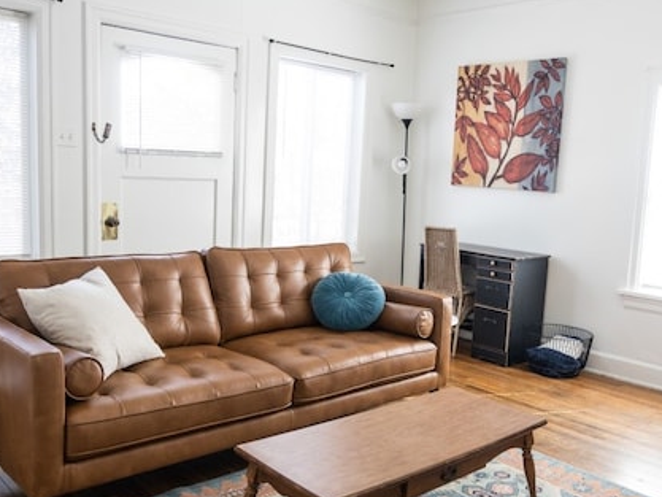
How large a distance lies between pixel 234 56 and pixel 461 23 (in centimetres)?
196

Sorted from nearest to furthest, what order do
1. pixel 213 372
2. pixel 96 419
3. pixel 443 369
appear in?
pixel 96 419, pixel 213 372, pixel 443 369

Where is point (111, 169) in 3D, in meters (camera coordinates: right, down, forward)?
(-1.35, -0.49, 4.47)

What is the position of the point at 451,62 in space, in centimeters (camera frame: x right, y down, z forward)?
(100, -154, 584)

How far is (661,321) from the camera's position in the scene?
4549 millimetres

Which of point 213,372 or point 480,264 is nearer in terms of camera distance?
point 213,372

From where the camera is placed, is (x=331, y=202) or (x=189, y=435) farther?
(x=331, y=202)

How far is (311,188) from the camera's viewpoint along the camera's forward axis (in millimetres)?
5706

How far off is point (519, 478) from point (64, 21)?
3.48m

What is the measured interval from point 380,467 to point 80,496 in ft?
4.45

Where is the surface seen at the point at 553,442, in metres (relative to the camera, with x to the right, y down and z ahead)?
(1.14, 1.00, 3.55)

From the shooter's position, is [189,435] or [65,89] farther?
[65,89]

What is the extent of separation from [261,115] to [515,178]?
1.96 meters

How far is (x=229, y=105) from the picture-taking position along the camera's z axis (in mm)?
4992

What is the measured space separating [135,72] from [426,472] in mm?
3331

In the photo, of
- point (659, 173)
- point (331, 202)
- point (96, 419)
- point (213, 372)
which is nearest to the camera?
point (96, 419)

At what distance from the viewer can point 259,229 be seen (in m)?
5.27

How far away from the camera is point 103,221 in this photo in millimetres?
4467

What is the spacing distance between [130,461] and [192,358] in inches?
25.4

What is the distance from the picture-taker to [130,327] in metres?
3.02

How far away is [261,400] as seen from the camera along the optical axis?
297cm

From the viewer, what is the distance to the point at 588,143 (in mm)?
4907

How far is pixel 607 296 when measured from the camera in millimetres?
4838
